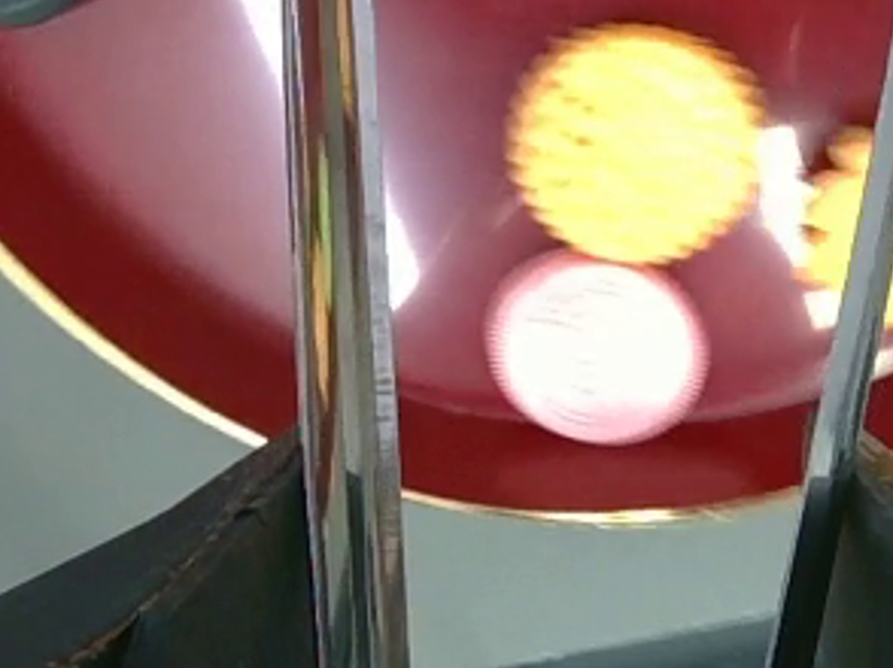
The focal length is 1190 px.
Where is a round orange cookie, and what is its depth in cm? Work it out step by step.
Pixel: (639, 122)
Edge pixels: (508, 144), (757, 144)
Apparent size = 757 - 508 = 249 px
Real size ≈ 4.9 cm
Distance from the camera = focal length * real size / apparent size = 1190 * 4.9 / 249 = 23.4 cm
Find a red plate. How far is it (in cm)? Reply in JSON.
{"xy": [104, 141], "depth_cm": 26.2}
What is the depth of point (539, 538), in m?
0.29
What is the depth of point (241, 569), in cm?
10.5
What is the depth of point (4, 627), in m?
0.08
